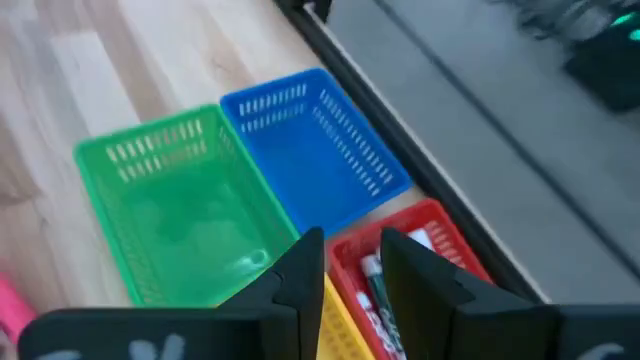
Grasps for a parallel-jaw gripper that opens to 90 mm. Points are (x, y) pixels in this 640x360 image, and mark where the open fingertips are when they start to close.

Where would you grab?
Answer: [[211, 168], [275, 166]]

